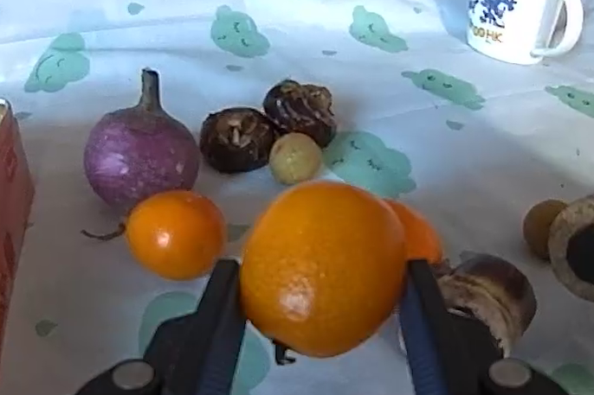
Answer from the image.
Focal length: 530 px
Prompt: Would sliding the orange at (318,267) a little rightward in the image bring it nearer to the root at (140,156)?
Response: no

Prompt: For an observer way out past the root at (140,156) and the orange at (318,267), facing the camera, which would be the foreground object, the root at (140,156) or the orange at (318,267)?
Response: the root

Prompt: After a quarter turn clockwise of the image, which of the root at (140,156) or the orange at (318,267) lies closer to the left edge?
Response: the orange

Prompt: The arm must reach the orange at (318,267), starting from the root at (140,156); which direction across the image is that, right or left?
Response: right

